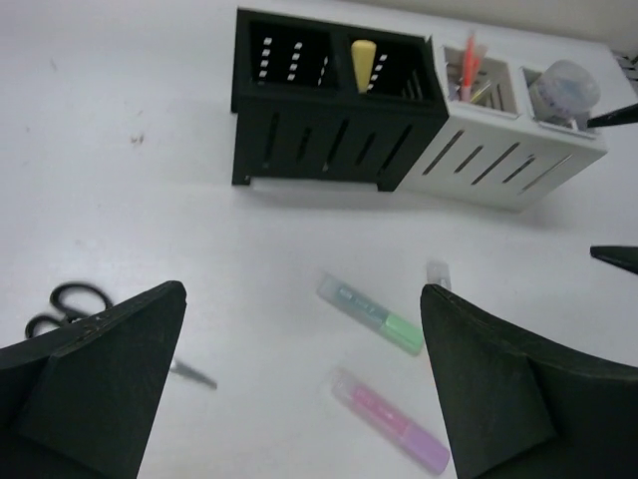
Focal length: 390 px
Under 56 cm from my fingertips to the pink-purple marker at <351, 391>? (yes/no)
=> yes
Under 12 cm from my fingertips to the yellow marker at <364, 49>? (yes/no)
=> no
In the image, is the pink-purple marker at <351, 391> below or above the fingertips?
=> below
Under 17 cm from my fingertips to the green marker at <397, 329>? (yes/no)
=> no
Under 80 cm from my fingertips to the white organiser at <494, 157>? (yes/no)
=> yes
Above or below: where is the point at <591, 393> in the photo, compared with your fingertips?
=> below
